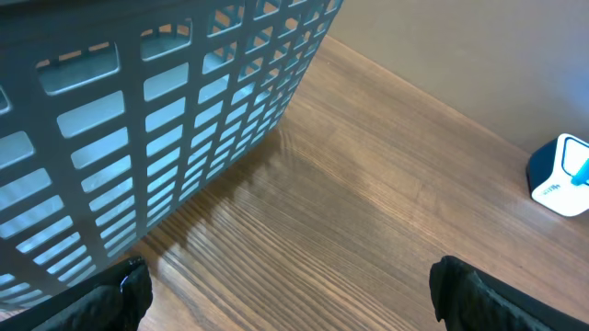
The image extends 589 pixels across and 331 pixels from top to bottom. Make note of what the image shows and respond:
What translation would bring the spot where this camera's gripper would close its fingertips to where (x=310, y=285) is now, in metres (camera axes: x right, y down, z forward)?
(0.016, 0.095, 0.226)

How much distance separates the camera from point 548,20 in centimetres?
50.5

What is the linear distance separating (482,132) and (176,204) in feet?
2.053

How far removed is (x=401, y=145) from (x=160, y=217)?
39.9 centimetres

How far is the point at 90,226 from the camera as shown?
19.6 cm

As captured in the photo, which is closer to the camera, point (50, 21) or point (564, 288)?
point (50, 21)

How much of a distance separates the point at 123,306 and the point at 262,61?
193mm

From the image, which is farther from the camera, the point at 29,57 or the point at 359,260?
the point at 359,260

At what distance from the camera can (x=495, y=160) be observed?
1.915 feet

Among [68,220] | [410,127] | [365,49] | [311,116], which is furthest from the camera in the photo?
[365,49]

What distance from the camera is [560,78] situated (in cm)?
54.4

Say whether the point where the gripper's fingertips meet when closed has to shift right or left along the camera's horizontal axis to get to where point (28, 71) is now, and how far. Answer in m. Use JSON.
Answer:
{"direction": "left", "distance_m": 0.087}

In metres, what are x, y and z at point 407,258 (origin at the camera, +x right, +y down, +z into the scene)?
(0.141, 0.118, 0.379)

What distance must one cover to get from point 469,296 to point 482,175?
547 millimetres

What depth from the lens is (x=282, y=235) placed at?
346mm

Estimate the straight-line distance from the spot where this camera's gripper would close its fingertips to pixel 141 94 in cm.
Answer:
11.6

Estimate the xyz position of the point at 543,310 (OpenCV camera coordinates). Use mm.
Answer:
(51, 30, 61)

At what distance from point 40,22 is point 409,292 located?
0.389 meters

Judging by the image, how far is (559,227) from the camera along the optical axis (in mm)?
515

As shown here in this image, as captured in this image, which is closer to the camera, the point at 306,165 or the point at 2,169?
the point at 2,169

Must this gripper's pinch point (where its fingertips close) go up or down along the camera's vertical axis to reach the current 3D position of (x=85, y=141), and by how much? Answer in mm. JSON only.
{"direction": "up", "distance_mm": 45}

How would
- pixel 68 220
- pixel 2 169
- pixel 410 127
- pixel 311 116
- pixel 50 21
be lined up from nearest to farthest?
1. pixel 50 21
2. pixel 2 169
3. pixel 68 220
4. pixel 311 116
5. pixel 410 127

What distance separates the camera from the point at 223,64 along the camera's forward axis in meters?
0.190

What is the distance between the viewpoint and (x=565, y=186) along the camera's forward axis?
19.87 inches

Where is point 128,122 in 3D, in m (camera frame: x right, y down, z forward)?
(-0.087, -0.023, 0.154)

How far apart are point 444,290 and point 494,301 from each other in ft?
0.081

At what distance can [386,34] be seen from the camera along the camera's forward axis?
2.090 feet
